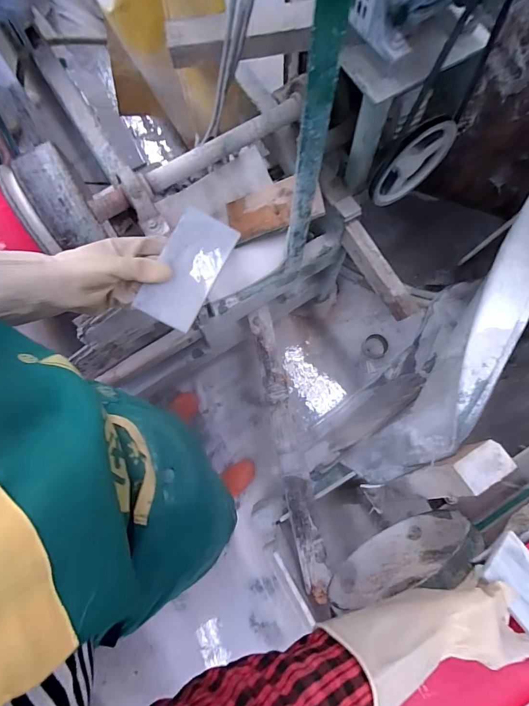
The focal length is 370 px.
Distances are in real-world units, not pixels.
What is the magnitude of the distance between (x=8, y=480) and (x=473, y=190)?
63.26 inches

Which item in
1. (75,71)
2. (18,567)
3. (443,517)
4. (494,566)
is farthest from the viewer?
(75,71)

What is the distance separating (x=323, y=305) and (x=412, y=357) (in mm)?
364

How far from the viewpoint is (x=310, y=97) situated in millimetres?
503

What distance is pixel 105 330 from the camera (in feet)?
2.53

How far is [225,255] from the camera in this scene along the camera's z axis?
1.568 ft

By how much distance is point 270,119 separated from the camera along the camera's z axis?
78.9 centimetres

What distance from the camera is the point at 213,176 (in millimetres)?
1003

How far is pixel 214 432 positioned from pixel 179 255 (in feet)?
2.87

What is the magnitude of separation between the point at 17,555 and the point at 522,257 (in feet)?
2.76

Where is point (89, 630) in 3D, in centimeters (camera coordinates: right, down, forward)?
(-9.5, 15.1, 19.1)

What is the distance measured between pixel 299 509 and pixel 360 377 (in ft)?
1.99

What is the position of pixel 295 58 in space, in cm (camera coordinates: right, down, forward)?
(6.5, -61.7, 80.9)

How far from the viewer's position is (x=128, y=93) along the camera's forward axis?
1153 mm

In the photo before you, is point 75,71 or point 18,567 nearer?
point 18,567

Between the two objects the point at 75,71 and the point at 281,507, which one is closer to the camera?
the point at 281,507

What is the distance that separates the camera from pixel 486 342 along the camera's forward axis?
0.65 metres

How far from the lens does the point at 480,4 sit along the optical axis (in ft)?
1.87

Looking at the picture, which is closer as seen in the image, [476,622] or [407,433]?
[476,622]

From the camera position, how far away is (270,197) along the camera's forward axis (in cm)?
93.4

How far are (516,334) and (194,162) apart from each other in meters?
0.69

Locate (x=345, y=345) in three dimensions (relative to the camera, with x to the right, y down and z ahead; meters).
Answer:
(0.293, -0.020, 1.333)

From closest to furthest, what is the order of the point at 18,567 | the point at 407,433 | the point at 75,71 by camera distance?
1. the point at 18,567
2. the point at 407,433
3. the point at 75,71
